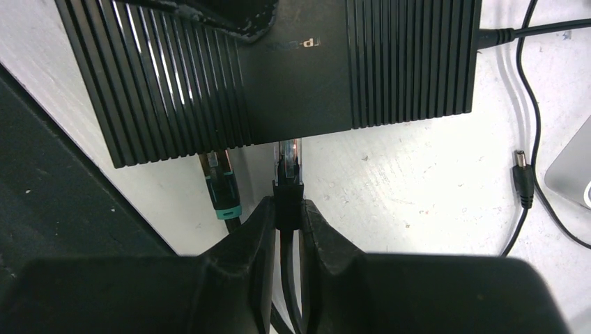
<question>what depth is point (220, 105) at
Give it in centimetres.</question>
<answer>10.7 centimetres.</answer>
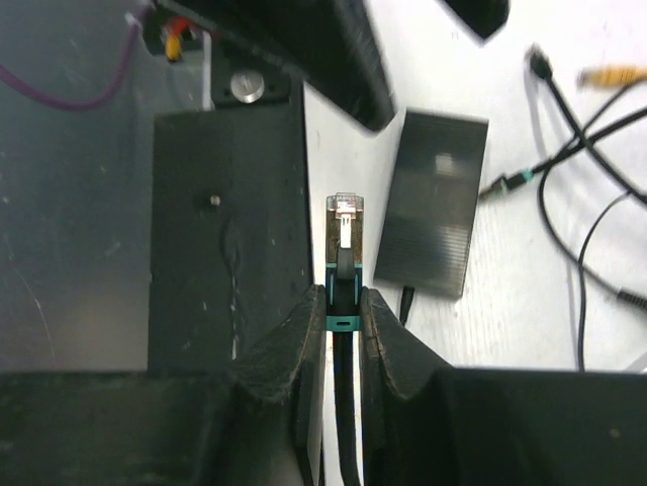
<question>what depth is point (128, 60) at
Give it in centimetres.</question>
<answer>41.8 centimetres.</answer>
